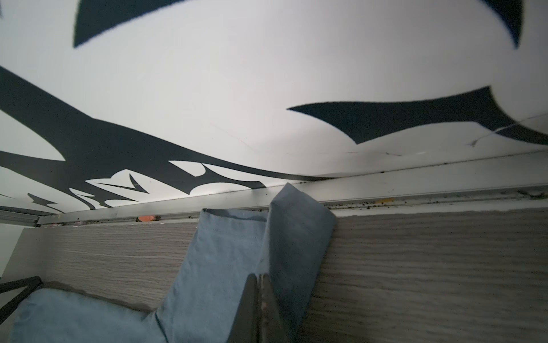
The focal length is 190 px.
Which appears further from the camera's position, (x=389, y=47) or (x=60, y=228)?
(x=60, y=228)

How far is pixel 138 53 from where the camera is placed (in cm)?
9.4

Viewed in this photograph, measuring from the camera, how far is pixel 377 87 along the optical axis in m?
0.097

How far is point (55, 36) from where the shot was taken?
0.299ft

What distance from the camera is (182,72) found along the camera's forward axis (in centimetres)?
10.0

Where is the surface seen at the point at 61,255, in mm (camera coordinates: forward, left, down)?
(362, 381, 145)

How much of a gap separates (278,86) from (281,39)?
0.022 m

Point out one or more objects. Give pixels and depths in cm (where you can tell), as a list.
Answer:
- blue-grey t-shirt (296, 238)
- counter (415, 267): 12.3 cm

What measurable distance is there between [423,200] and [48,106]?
273 millimetres

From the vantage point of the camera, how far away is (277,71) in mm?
94

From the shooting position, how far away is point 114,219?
35.2 centimetres

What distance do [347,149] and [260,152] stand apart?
66 millimetres

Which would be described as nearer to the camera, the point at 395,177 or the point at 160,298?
the point at 395,177

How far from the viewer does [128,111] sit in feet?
0.423

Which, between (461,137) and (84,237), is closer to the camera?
(461,137)

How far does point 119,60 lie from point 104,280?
0.303 m

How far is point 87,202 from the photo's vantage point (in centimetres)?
35.1

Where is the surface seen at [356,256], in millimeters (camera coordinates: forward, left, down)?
(140, -68, 57)
